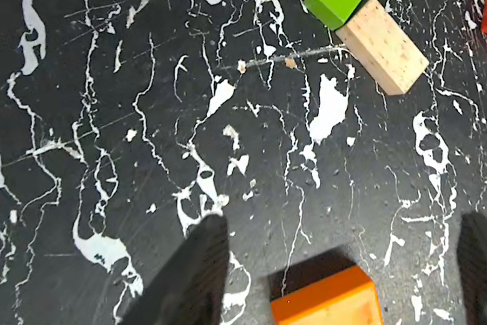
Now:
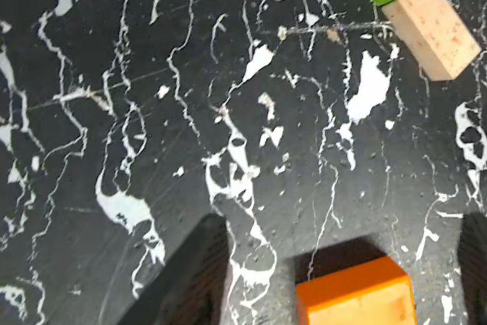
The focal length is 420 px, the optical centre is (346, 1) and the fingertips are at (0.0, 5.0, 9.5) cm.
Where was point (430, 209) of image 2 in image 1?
[395, 216]
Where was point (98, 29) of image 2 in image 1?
[65, 83]
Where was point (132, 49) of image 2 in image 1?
[98, 98]
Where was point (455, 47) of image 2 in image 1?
[404, 63]
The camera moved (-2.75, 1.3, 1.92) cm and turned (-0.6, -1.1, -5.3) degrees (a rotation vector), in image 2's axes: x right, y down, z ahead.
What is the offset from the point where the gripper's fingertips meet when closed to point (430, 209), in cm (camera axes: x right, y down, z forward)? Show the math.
In image 1: (395, 216)
Lens distortion: small
Without the rotation = (395, 216) rotated by (0.6, 1.1, 5.3) degrees = (383, 215)
Disparity in x = 383 − 430 = -47 px
Pixels from centre = 383 − 346 = 37 px
Depth = (focal length × move right − pixels from centre × move ahead) ÷ disparity = (420 × (-2.75) − 37 × 1.92) ÷ (-47) = (-1155 − 71.04) ÷ (-47) = -1226.04 ÷ (-47) = 26.1 cm
Right of the camera ≈ 5.3 cm
Down from the camera ≈ 12.2 cm
Offset = (right, down, depth) − fingertips = (5.3, 12.2, 26.1) − (0.0, 5.0, 9.5) = (5.3, 7.2, 16.6) cm
Between the fingers? no
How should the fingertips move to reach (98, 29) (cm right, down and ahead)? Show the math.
In image 1: (65, 83)
Lens distortion: small
Without the rotation = (65, 83) rotated by (0.6, 1.1, 5.3) degrees = (71, 52)
Disparity in x = 71 − 98 = -27 px
Pixels from centre = 71 − 346 = -275 px
Depth = (focal length × move right − pixels from centre × move ahead) ÷ disparity = (420 × (-2.75) − (-275) × 1.92) ÷ (-27) = (-1155 − (-528)) ÷ (-27) = -627 ÷ (-27) = 23.2 cm
Right of the camera = (x − centre x) × depth ÷ focal length = (98 − 346) × 23.2 ÷ 420 = -13.7 cm
Down from the camera = (y − centre y) × depth ÷ focal length = (29 − 1) × 23.2 ÷ 420 = 1.5 cm
Offset = (right, down, depth) − fingertips = (-13.7, 1.5, 23.2) − (0.0, 5.0, 9.5) = (-13.7, -3.5, 13.7) cm
Between the fingers? no
